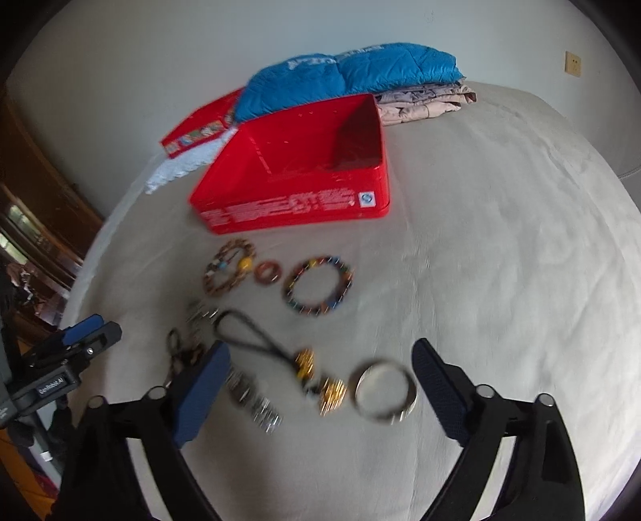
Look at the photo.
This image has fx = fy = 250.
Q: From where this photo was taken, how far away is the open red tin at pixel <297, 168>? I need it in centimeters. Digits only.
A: 36.4
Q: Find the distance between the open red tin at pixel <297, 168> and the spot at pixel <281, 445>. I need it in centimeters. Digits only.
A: 36.5
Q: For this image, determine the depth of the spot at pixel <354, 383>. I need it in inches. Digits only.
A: 7.2
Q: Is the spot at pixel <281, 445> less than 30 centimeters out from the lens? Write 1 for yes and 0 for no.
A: 1
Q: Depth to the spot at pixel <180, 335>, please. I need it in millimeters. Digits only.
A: 257
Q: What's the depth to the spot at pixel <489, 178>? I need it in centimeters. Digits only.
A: 25.4
